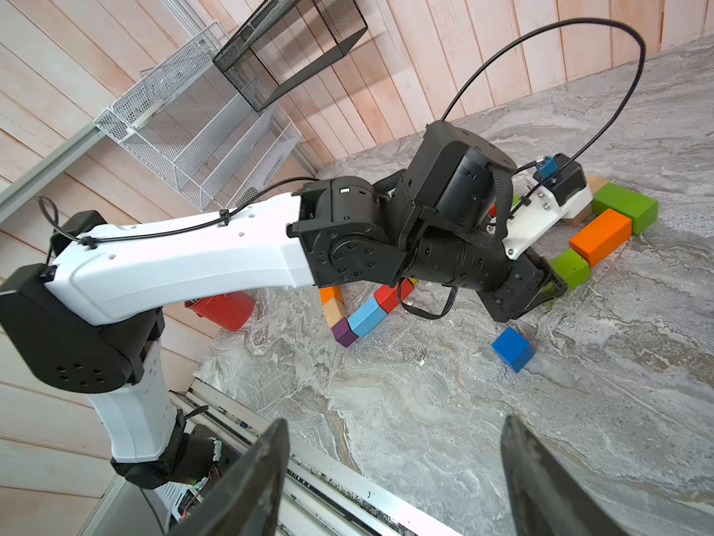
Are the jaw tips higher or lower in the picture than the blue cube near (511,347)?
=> Lower
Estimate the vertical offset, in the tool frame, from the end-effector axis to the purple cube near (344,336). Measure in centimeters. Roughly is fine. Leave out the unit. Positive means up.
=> -22
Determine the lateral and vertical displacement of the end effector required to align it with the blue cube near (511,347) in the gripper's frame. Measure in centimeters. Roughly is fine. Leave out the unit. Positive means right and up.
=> [12, -14]
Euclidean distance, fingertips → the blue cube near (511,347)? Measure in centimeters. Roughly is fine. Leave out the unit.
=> 27
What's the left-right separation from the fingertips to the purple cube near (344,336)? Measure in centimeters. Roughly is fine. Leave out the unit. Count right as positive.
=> -9
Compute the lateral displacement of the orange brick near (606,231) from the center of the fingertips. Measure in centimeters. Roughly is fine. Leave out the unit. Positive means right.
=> 24
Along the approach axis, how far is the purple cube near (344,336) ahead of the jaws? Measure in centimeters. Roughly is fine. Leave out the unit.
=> 32
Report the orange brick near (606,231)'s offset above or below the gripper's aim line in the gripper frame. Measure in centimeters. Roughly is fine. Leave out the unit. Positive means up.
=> -4
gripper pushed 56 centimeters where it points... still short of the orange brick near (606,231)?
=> No
